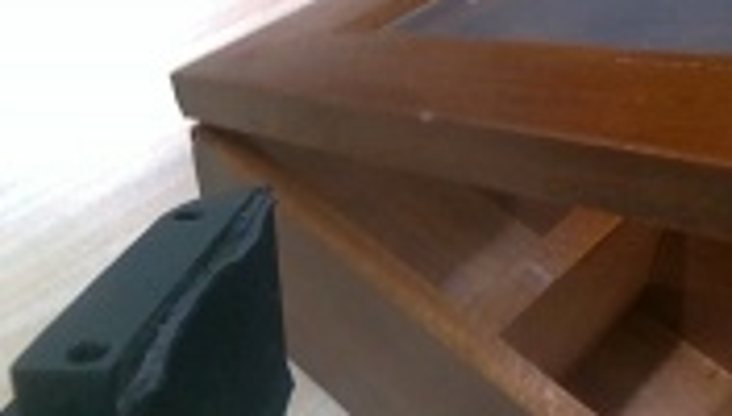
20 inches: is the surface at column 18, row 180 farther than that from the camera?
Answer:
No.
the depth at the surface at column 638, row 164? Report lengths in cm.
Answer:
9.1 centimeters, roughly.
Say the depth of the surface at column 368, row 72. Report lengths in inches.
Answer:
About 5.8 inches from the camera.
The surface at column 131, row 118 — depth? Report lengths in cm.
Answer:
Looks like 24.8 centimeters.
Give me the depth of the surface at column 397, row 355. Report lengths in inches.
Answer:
Depth: 6.1 inches.
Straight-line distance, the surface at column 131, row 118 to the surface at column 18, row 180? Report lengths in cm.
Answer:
Straight line: 3.2 centimeters.
